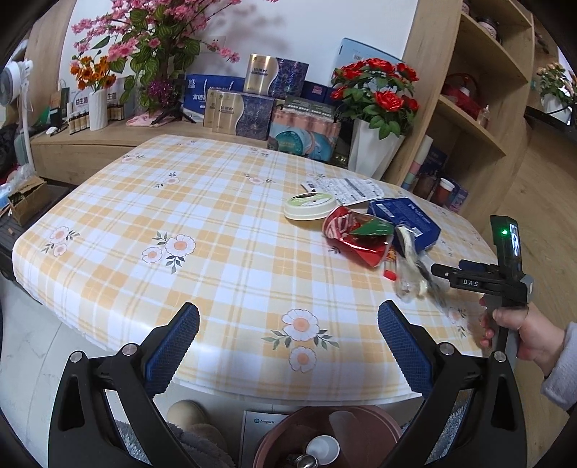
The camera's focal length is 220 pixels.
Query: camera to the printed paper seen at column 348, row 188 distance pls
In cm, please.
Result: Approximately 45.9cm.
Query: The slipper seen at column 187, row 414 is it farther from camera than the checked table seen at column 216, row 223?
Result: Yes
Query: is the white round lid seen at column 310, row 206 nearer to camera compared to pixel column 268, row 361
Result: No
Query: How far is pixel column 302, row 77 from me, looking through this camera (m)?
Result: I'd say 0.632m.
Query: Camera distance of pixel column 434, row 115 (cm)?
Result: The depth is 74.1cm.
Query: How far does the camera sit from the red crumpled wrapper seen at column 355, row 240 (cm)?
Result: The depth is 28.0cm.
